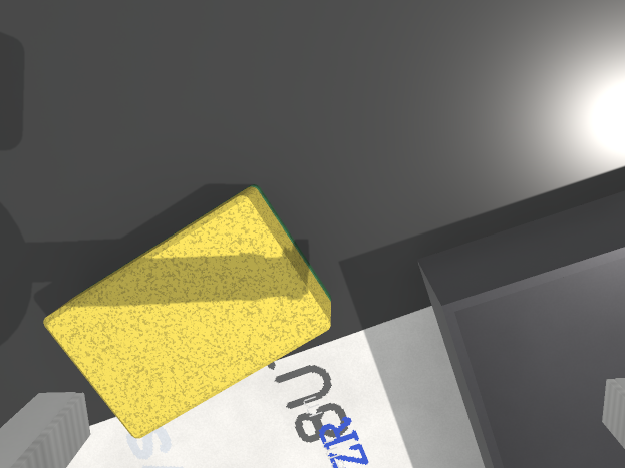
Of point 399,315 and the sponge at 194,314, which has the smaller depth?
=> the sponge at 194,314
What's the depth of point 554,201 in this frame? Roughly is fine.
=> 22 cm
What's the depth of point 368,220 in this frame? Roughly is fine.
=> 22 cm
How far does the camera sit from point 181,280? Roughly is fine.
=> 20 cm
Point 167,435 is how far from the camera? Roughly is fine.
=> 25 cm
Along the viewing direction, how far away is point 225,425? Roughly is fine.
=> 25 cm
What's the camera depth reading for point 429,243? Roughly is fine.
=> 22 cm
